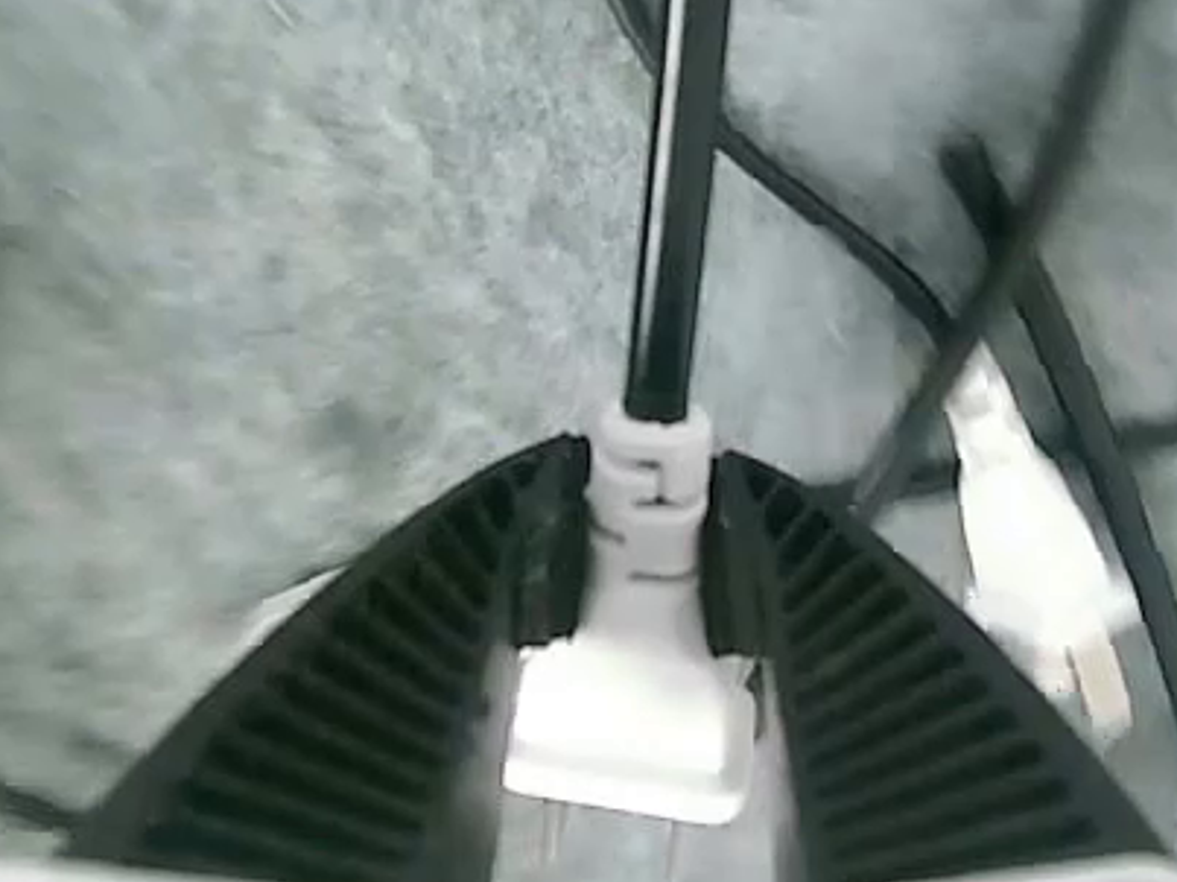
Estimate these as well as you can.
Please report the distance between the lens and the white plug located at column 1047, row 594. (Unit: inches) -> The white plug located at column 1047, row 594 sits about 6.7 in away.
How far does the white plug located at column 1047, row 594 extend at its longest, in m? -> 0.044 m.
